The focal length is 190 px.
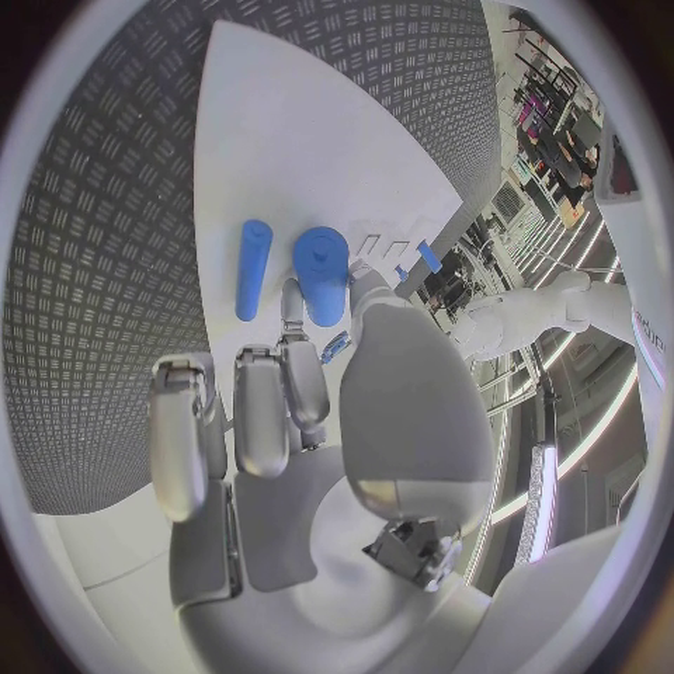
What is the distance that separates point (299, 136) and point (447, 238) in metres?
0.47

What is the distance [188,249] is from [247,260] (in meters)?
0.03

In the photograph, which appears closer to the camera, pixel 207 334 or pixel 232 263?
pixel 232 263

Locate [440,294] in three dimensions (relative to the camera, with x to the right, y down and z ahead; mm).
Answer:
(1127, -344, 1735)

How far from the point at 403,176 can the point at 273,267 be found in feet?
0.39

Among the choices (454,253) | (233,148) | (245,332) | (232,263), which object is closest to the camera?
(233,148)

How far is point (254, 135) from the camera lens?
0.05 m

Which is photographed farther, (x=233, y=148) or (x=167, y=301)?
(x=167, y=301)

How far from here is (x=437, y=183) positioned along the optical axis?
6.43 inches

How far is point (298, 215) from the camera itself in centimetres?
9.9

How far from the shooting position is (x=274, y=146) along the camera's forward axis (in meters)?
0.06

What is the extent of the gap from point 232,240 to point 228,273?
1.8 cm

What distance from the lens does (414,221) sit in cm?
19.9

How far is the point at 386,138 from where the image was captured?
3.52 inches

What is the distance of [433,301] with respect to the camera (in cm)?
182.6

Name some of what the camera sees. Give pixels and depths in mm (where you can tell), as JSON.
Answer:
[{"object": "thinner blue rod", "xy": [250, 268], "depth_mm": 84}, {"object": "thick blue cylinder", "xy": [323, 271]}]

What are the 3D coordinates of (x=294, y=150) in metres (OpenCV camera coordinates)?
(-0.016, -0.066, 0.069)

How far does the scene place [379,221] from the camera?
155 mm
